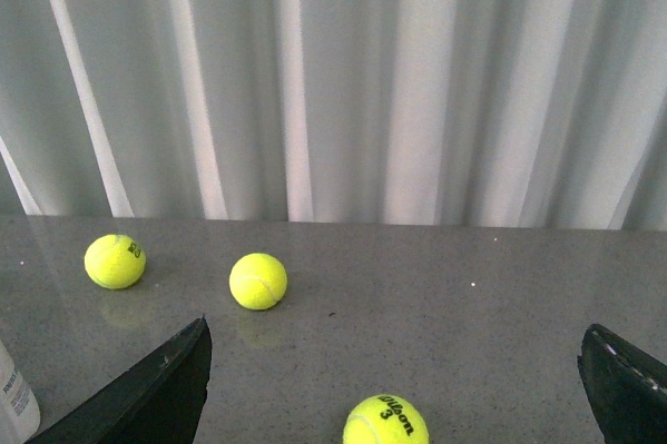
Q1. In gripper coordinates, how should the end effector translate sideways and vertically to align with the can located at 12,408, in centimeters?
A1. 28.1 cm left / 22.9 cm down.

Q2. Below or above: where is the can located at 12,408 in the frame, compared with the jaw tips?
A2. Below.

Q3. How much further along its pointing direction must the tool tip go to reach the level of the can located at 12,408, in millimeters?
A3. ~159 mm.

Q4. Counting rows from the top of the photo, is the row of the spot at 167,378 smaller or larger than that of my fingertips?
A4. Larger.

